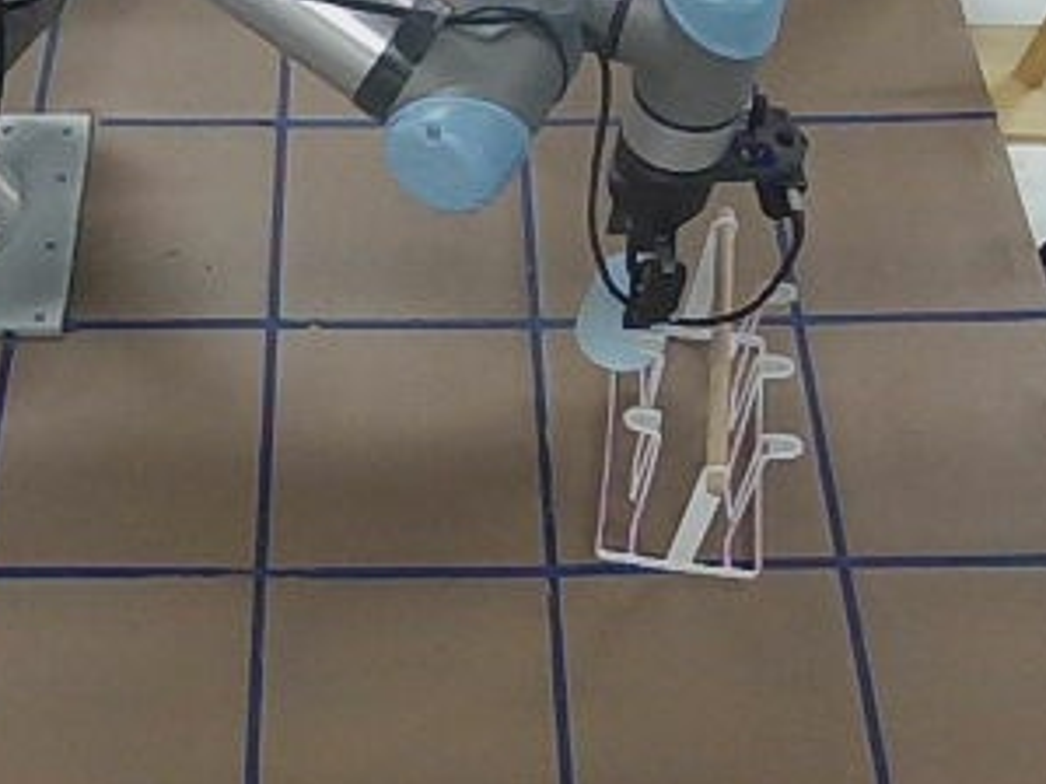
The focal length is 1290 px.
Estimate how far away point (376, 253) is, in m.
1.219
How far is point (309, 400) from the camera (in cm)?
114.2
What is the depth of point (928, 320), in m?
1.175
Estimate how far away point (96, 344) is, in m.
1.172
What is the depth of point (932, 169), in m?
1.261
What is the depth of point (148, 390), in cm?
114.8
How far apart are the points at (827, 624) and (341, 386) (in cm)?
45.2
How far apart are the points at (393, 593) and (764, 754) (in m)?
0.311
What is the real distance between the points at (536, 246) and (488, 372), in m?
0.149
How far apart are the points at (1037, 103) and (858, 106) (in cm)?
24.2
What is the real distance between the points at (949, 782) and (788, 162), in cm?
48.3
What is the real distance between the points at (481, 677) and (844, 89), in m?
0.720
